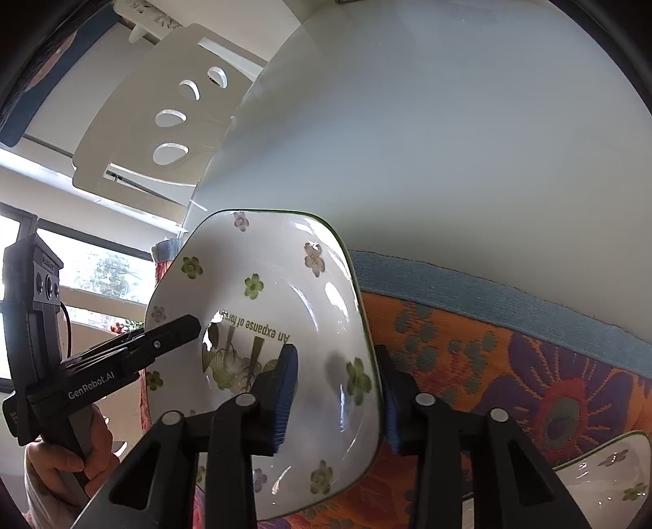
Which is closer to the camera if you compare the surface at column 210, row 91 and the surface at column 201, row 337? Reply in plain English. The surface at column 201, row 337 is closer to the camera.
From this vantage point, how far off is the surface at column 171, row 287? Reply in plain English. I'd say 163 mm.
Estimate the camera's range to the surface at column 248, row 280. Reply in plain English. The depth is 155 mm.
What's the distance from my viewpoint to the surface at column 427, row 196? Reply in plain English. It's 136 mm away.
